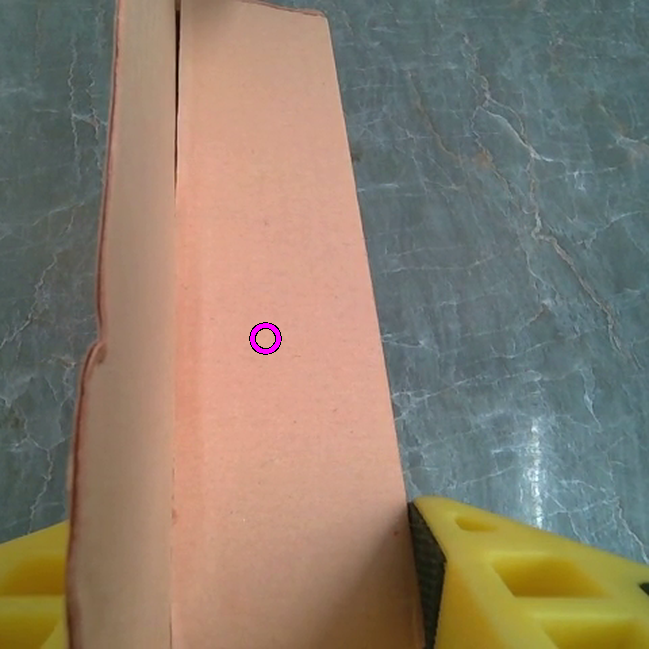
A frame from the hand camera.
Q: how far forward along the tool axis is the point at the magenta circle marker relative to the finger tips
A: 1.4 cm
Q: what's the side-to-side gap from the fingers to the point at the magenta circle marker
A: left by 0.5 cm
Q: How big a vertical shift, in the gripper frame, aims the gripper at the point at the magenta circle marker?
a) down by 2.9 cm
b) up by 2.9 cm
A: b
